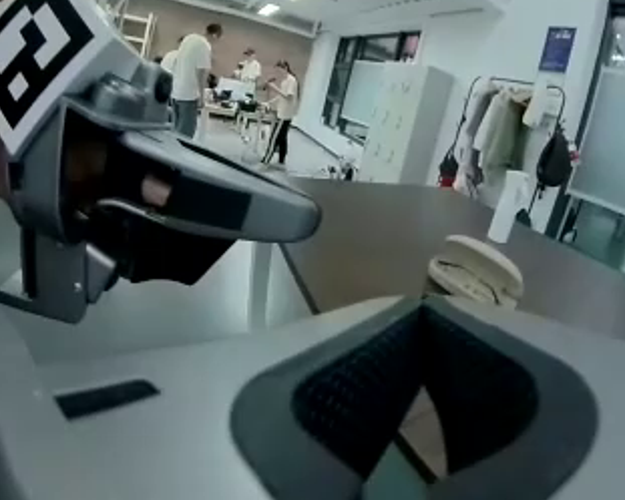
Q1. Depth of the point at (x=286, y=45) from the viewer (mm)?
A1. 5598 mm or so.

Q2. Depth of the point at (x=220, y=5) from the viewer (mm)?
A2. 5081 mm or so.

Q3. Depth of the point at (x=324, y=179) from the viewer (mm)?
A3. 934 mm or so.

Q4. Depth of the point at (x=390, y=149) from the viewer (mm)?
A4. 3413 mm or so.

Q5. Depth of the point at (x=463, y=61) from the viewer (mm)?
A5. 2673 mm or so.

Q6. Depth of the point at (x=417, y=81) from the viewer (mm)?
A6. 2862 mm or so.

